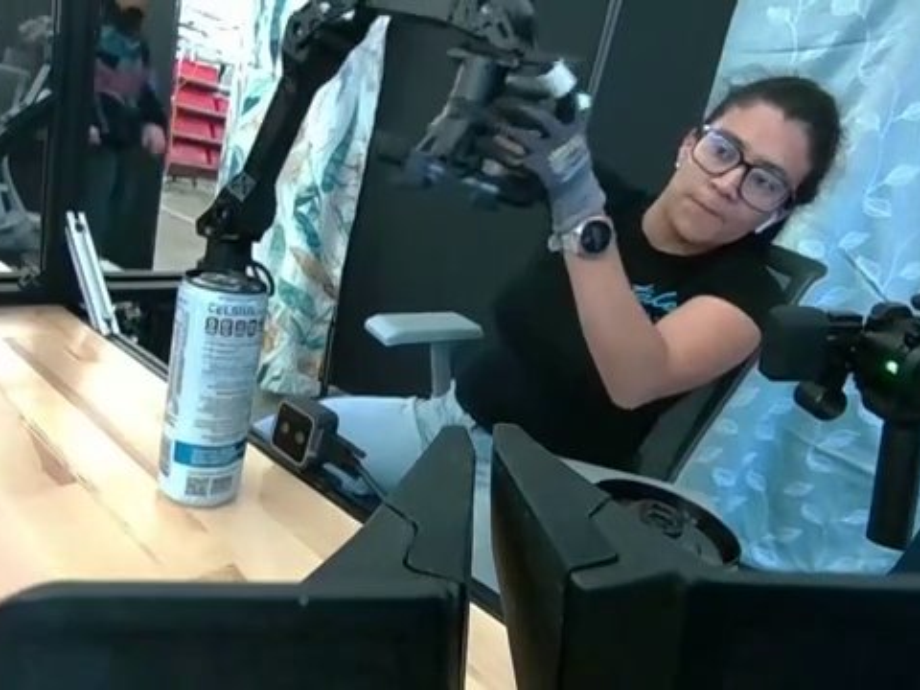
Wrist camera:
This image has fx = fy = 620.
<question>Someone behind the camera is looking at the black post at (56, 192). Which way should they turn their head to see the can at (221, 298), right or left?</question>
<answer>right</answer>
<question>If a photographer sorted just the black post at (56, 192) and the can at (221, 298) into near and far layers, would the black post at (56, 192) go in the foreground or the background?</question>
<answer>the background</answer>
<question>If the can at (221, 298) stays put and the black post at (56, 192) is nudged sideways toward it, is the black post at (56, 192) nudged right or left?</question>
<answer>right</answer>
